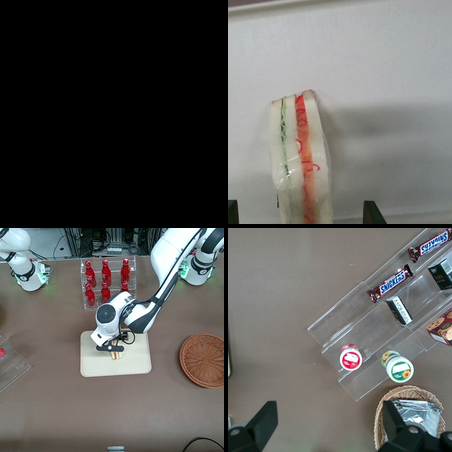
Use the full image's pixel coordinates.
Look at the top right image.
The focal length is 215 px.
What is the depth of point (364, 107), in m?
0.23
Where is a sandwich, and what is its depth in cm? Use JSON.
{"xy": [300, 165], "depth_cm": 17.8}
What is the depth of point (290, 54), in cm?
21.9
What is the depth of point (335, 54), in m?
0.22
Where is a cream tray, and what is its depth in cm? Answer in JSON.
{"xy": [405, 83], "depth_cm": 22.3}
